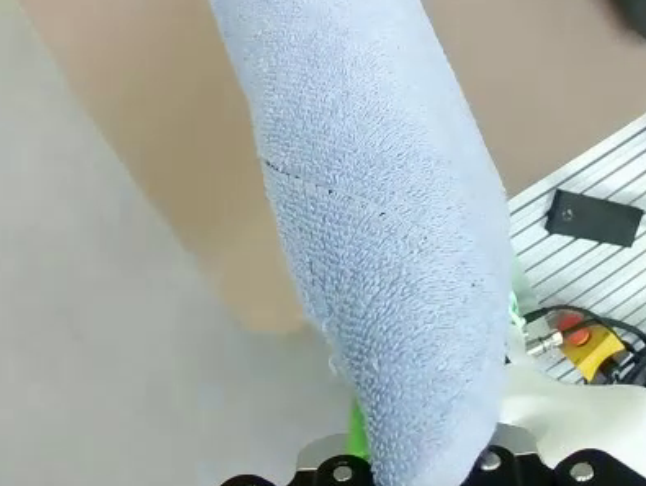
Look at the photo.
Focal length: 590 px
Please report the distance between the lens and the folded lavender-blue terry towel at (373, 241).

127mm.

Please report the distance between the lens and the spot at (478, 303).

123mm.

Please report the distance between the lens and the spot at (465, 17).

558mm.

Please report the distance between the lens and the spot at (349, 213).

130mm.

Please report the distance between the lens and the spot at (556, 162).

643mm.

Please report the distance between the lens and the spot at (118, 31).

476mm.

